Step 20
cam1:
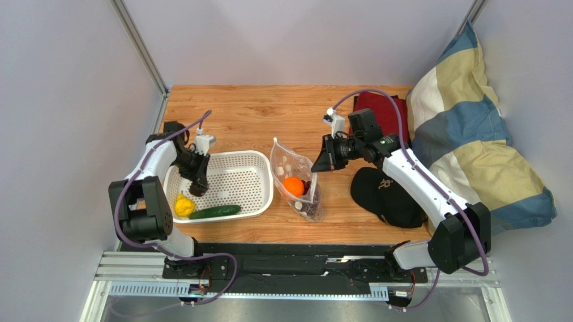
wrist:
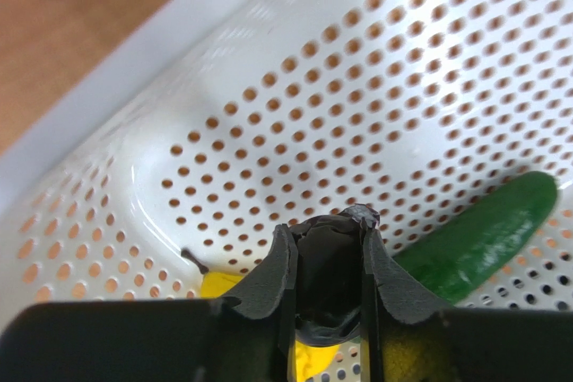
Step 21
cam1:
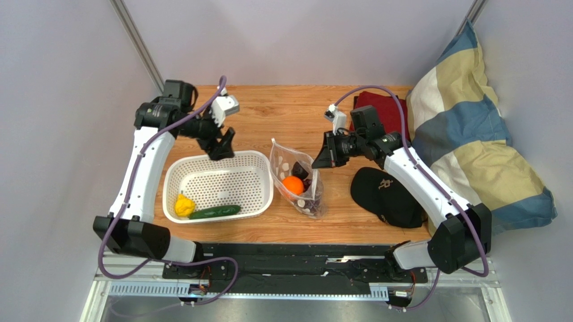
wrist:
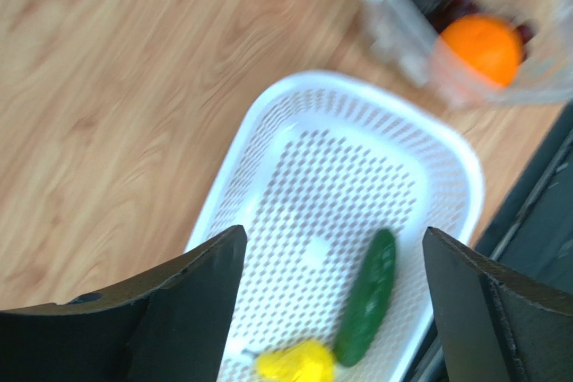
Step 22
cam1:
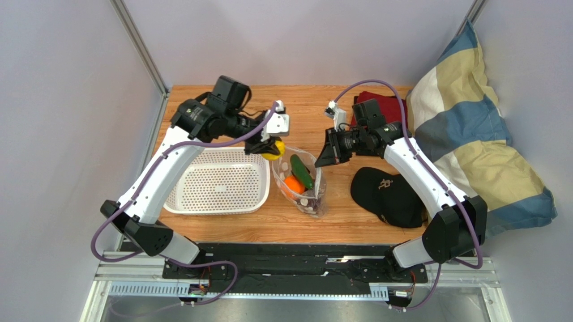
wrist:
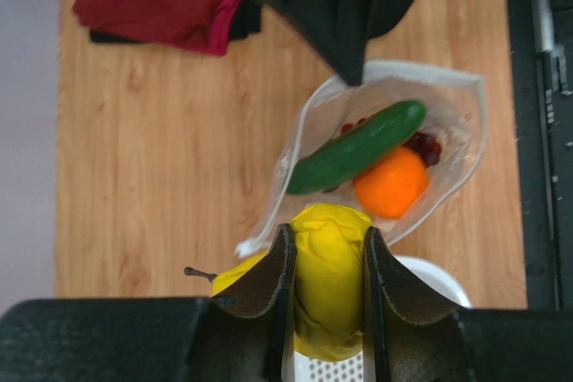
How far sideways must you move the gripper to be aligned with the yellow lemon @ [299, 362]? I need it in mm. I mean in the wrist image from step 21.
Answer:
About 40 millimetres left.
